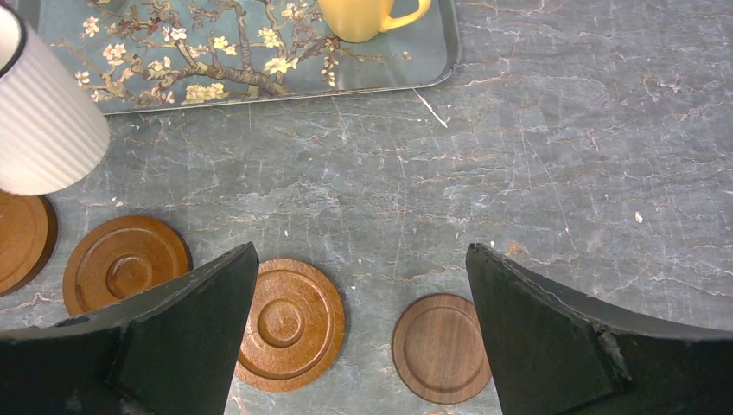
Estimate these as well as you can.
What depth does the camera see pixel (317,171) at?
Looks like 14.1 inches.
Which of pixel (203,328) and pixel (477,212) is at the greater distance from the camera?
I think pixel (477,212).
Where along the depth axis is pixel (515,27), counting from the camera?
Around 15.6 inches.
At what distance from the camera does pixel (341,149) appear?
Roughly 14.3 inches.
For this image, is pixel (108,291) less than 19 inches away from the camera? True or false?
True.
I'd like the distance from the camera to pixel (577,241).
Maybe 13.6 inches.
